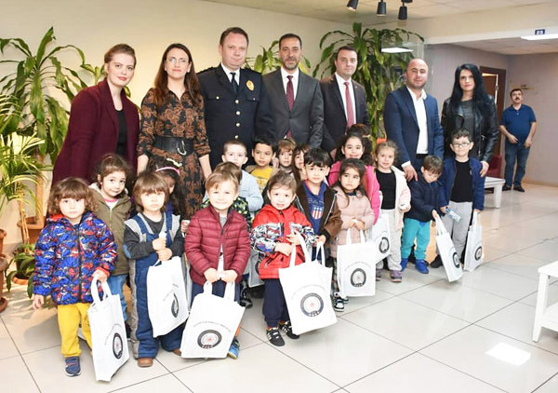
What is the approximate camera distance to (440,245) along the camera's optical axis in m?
3.71

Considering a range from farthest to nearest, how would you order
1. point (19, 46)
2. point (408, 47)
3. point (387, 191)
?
1. point (408, 47)
2. point (19, 46)
3. point (387, 191)

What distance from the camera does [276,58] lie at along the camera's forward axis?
6.25 m

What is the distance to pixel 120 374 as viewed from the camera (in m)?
2.47

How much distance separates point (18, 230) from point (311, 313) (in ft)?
11.6

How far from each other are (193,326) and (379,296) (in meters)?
1.57

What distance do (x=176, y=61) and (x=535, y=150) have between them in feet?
27.9

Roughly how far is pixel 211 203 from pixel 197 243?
23 cm

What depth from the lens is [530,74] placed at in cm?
948

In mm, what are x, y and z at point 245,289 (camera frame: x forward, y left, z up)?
(3459, 232, -634)

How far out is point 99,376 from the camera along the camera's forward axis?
2355 mm

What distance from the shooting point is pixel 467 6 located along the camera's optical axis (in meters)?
6.20

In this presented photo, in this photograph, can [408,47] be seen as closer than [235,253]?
No

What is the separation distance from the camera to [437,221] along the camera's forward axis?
384 centimetres

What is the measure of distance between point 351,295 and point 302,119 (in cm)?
145

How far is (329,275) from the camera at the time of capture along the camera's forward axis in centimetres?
285

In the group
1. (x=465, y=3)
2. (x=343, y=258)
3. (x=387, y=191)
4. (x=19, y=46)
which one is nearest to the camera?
(x=343, y=258)

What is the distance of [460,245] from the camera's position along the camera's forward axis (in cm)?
423

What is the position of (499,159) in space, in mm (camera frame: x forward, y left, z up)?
(8266, -3614, 601)

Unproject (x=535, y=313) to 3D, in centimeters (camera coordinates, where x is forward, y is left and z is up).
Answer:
(318, -161, -74)

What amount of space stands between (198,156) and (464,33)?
16.4ft

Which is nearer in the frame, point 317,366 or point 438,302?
point 317,366

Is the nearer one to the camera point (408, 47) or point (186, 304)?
point (186, 304)
